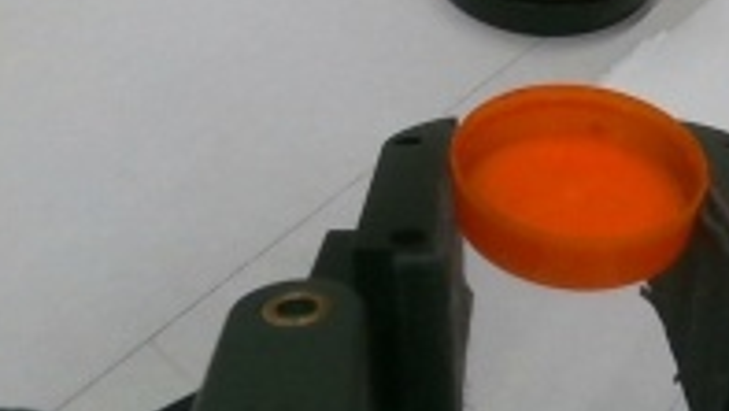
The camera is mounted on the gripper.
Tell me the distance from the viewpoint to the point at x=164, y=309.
About 183 mm
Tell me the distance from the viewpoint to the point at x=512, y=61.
About 225 mm
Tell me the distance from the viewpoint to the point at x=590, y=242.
About 71 mm
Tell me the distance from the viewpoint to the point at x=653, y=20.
About 230 mm
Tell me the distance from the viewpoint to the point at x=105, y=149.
About 215 mm
